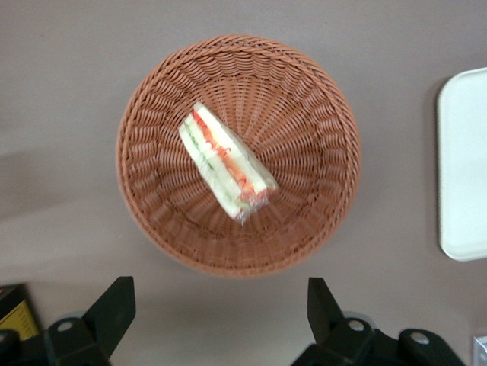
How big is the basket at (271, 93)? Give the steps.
Physical size ≈ 28.7 cm
Edges: (152, 70), (324, 242)
Size in the image = √((324 − 152)² + (242 − 70)²) = 243 px
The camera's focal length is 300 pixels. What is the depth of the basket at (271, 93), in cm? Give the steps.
Depth = focal length × physical size ÷ size in the image = 300 × 28.7 ÷ 243 = 35.4 cm
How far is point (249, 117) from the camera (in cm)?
37.3
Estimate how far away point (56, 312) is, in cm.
47.1
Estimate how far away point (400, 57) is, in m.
0.371
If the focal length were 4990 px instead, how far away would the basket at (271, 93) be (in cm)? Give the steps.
Depth = focal length × physical size ÷ size in the image = 4990 × 28.7 ÷ 243 = 589.4 cm
